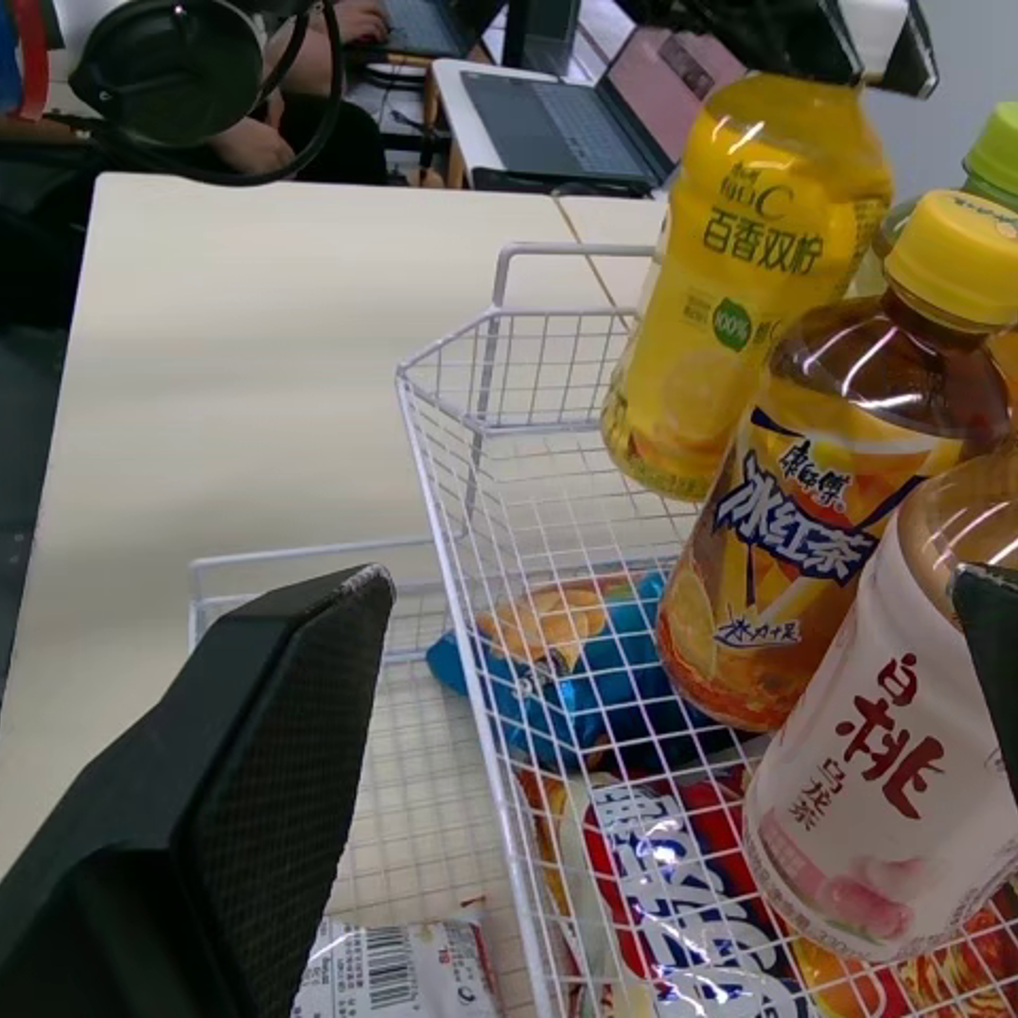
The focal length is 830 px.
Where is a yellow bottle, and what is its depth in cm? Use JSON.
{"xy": [777, 202], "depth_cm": 22.7}
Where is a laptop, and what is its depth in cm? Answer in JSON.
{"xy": [618, 132], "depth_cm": 133.2}
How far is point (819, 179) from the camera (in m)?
0.223
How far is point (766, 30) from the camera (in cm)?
22.1
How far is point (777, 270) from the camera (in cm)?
23.8
